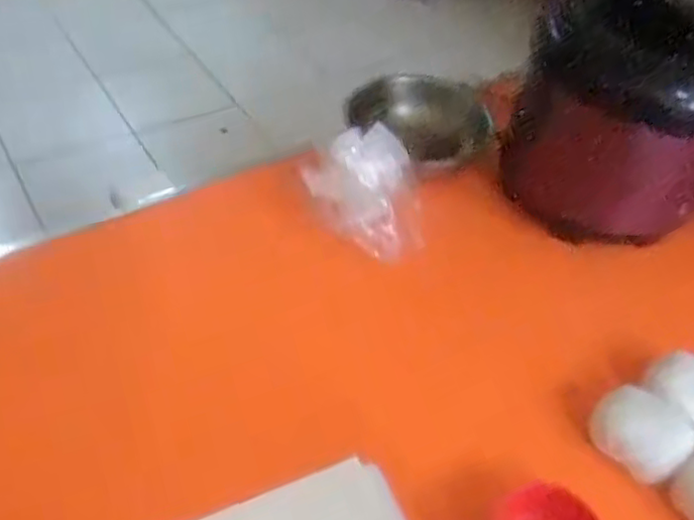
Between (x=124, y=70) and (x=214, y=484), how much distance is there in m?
2.229

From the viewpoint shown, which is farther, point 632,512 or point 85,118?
point 85,118

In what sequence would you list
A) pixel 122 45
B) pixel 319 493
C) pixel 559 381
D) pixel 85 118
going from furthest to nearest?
pixel 122 45 → pixel 85 118 → pixel 559 381 → pixel 319 493

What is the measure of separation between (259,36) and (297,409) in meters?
2.035

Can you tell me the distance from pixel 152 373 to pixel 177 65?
2018 mm

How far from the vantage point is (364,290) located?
782 millimetres

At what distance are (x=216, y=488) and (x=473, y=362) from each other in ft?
1.127

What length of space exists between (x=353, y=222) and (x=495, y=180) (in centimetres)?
21.9

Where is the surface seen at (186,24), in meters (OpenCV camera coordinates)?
(-0.624, -0.914, 2.559)

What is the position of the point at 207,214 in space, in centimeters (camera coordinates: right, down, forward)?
(-17.6, -5.8, 82.9)

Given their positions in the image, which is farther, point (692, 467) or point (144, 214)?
point (144, 214)

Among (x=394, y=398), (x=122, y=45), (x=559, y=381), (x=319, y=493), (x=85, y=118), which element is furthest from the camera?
(x=122, y=45)

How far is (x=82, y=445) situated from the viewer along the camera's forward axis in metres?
0.777

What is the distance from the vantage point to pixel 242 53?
2.550m

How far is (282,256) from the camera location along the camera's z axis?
820 millimetres

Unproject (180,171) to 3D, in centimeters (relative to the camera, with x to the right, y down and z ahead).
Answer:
(-67.9, -35.9, 268.4)

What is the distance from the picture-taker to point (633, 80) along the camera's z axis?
964 mm

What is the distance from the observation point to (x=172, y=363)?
2.702ft

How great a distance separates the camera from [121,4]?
8.432 feet

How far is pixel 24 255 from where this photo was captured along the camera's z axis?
787mm

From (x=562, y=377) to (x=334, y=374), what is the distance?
26.9 centimetres

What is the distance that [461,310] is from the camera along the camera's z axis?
2.389ft

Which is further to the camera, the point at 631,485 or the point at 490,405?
the point at 490,405
